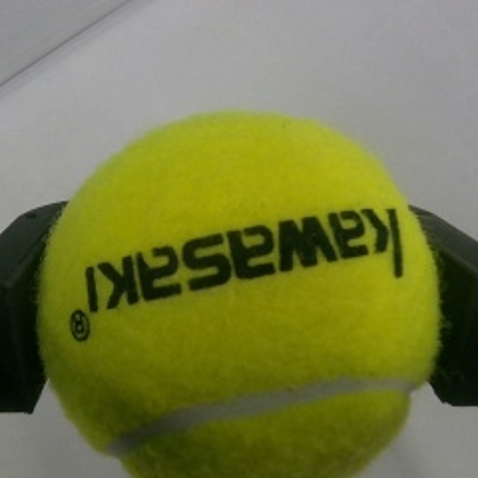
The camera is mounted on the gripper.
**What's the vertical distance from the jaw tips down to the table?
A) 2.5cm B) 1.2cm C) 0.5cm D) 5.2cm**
D

